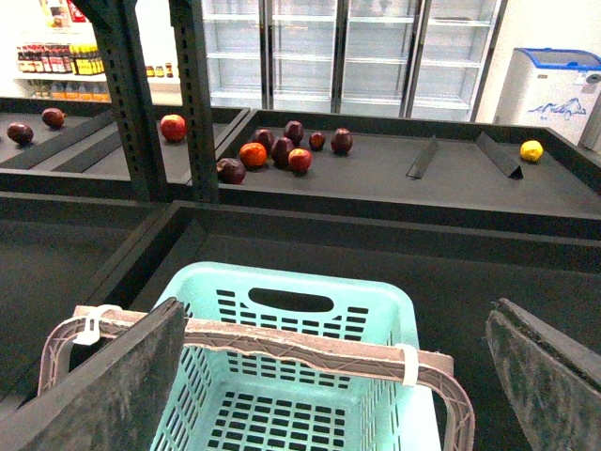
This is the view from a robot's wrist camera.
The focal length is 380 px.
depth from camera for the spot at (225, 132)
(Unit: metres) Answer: That's 1.310 m.
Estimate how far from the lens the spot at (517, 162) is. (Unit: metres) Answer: 1.333 m, roughly.
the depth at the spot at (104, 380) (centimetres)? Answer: Looks like 6.8 cm.
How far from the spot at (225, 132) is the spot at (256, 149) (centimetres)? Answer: roughly 17.9 cm
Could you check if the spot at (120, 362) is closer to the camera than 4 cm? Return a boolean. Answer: False
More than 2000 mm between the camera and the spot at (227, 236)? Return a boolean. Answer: False
